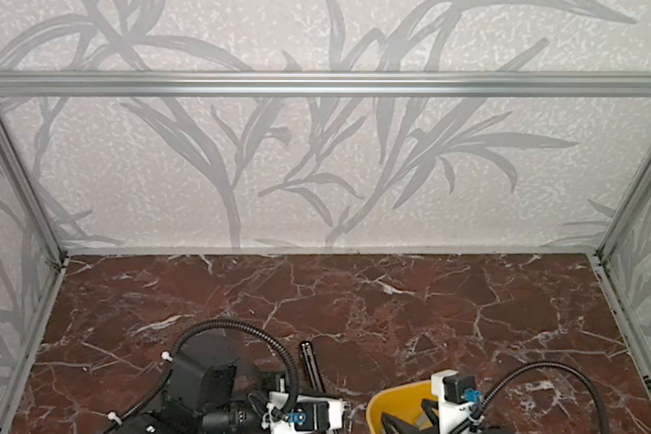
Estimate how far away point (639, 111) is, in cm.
103.2
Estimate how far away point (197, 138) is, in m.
1.066
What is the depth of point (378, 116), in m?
1.044
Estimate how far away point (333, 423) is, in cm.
61.7
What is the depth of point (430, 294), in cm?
117.0
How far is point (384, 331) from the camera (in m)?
1.107
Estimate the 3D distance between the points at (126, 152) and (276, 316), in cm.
42.0
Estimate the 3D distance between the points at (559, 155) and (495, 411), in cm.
50.9
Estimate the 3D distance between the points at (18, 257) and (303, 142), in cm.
60.3
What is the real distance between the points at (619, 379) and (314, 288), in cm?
59.4
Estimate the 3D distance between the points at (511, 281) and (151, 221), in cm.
76.3
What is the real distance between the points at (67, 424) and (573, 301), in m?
0.985
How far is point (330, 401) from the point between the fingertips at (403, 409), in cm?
22.1
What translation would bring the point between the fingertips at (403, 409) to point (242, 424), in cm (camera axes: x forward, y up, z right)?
-15.7, 1.2, -20.8
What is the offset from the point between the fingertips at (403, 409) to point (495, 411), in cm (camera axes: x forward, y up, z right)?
19.3, -4.0, 19.3
